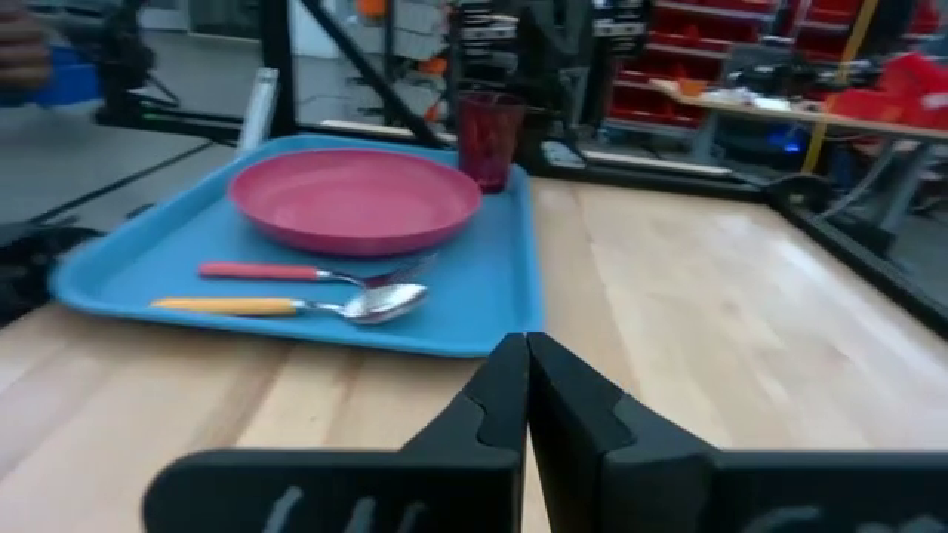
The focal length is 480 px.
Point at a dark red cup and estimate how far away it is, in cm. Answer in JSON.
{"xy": [492, 111], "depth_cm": 54.5}
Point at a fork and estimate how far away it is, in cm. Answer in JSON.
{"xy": [215, 268], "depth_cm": 37.4}
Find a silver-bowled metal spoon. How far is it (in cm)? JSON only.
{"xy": [387, 302], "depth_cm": 34.3}
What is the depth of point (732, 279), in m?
0.48
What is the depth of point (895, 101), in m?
2.31
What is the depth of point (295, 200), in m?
0.51
